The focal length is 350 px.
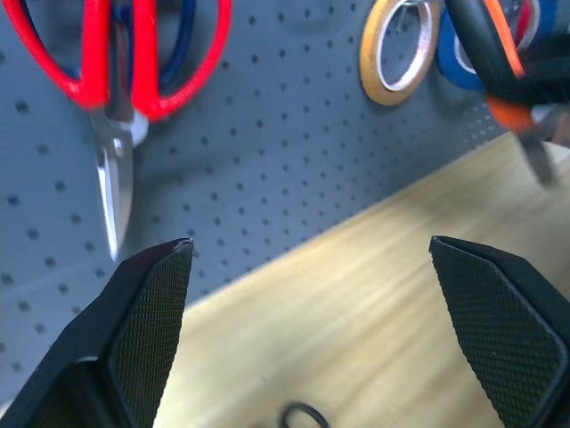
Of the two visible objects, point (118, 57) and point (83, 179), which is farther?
point (83, 179)

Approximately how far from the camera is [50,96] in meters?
0.185

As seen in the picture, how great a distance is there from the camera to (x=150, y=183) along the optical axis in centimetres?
24.4

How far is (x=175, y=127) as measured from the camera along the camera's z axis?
23.3cm

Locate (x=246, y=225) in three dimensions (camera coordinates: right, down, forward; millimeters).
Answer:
(-35, 8, 321)

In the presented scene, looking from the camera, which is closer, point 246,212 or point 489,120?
point 246,212

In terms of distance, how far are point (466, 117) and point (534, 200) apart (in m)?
0.135

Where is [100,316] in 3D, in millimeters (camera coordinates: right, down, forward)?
(-34, 18, 64)

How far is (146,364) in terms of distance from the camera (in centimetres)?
6.9

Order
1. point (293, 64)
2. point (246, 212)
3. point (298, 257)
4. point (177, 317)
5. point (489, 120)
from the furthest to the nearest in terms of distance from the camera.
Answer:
point (489, 120) > point (298, 257) > point (246, 212) > point (293, 64) > point (177, 317)

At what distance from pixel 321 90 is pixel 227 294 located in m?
0.204

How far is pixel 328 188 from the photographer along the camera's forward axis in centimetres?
36.2

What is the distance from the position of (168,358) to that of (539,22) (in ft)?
1.605

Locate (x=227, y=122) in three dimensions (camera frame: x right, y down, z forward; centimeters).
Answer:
(-4.1, -6.8, 25.6)

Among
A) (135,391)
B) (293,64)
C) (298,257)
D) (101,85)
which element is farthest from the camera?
(298,257)

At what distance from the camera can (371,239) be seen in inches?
15.21

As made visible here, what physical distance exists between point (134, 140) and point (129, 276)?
0.412 ft

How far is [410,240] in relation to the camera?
0.383m

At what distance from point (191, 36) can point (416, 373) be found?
0.278m

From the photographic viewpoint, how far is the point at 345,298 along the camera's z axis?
1.078ft

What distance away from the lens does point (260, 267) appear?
0.359 m

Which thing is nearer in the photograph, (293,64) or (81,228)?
(81,228)
